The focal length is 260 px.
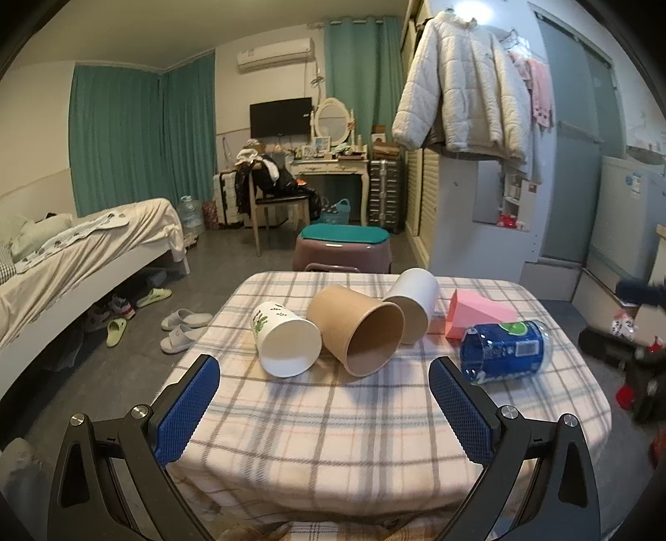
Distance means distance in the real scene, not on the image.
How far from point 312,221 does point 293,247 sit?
0.353 meters

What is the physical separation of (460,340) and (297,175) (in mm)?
2330

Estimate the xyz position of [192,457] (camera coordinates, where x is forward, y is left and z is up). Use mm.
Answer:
(179, 124, -162)

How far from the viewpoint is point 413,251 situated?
1.978m

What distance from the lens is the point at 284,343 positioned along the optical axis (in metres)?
0.267

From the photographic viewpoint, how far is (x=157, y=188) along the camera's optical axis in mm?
2869

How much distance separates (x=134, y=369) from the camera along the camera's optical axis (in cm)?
89.4

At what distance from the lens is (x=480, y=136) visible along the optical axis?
0.798m

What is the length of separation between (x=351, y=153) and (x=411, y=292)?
2.253 meters

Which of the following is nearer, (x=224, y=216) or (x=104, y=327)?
(x=104, y=327)

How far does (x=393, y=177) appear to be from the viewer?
2.140m

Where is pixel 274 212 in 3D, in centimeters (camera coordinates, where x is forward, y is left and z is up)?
(251.9, 50.1, 74.2)

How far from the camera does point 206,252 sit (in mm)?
2139

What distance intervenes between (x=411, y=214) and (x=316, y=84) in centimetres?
176.8

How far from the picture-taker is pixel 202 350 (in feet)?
1.034

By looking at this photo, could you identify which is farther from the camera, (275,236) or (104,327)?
(275,236)

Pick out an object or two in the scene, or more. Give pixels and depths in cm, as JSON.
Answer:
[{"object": "counter", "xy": [333, 437], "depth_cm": 20.8}]

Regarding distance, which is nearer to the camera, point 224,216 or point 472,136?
point 472,136
